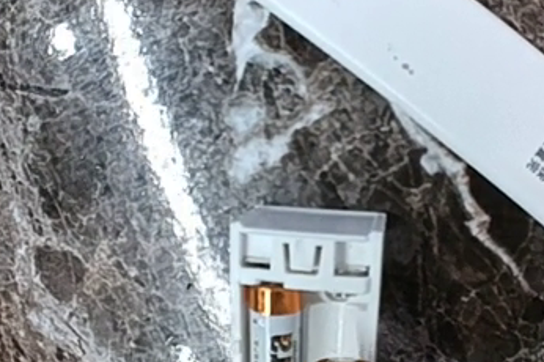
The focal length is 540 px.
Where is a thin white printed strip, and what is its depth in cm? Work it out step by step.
Position in the image: (439, 55)
Edges: (406, 112), (487, 9)
Size in the image = sqrt((487 - 406)^2 + (112 - 9)^2) = 131 px
Physical size: about 2.8 cm
Distance from the camera = focal length * physical size / size in the image = 540 * 2.8 / 131 = 11.5 cm
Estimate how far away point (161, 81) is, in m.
0.122
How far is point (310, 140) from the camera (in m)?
0.119
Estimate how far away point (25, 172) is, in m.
0.130
